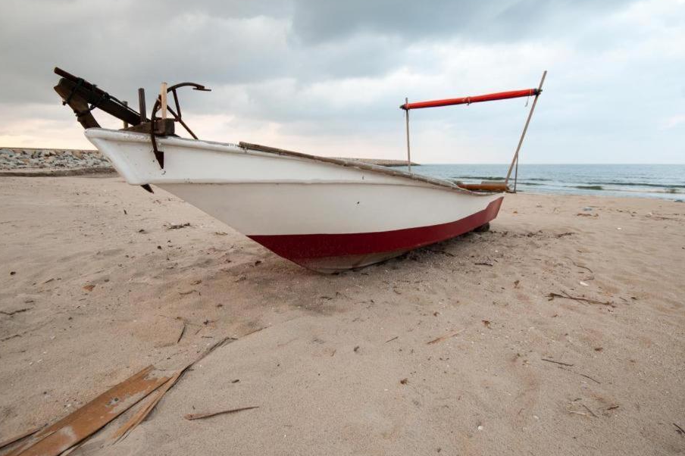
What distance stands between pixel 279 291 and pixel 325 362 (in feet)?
3.74

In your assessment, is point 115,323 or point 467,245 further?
point 467,245

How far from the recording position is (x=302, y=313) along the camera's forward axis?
9.06ft

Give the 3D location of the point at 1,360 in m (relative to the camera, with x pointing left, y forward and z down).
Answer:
(2.06, 2.04, 0.80)

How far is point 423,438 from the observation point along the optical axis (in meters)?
1.60

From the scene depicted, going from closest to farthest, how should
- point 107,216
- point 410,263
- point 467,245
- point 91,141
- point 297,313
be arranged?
point 91,141, point 297,313, point 410,263, point 467,245, point 107,216

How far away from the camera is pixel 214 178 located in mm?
2417

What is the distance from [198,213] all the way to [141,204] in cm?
176

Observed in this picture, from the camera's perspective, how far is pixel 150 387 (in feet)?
6.11

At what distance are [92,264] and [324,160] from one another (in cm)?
283

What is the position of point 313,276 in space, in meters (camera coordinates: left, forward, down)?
(0.30, 3.53, 0.49)

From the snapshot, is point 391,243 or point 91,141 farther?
point 391,243

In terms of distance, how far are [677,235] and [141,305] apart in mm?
7646

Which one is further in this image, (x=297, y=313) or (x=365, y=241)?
(x=365, y=241)

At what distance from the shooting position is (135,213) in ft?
22.1

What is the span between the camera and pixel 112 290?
3.04 meters

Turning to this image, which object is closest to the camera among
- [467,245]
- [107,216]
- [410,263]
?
[410,263]

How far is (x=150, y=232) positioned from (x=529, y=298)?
5049mm

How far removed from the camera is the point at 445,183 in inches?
153

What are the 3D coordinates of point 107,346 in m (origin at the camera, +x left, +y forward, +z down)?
(1.55, 2.25, 0.79)

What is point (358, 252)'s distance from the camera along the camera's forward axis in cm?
343

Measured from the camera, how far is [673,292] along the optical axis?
11.0 feet

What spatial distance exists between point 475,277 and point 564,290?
80 cm
